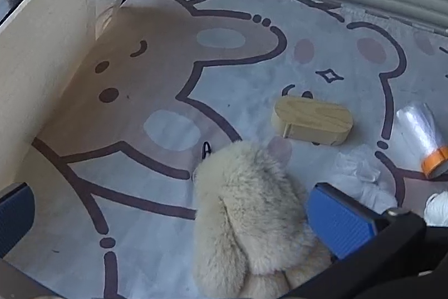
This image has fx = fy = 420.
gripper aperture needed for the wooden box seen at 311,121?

50 millimeters

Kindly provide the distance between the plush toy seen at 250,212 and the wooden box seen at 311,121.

161 millimeters

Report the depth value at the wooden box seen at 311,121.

440 millimeters

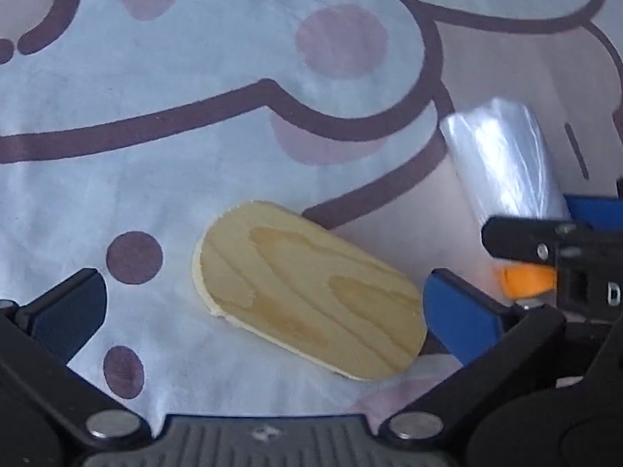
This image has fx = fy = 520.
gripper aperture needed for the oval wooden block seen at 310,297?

44 millimeters

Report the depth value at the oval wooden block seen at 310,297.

173 millimeters

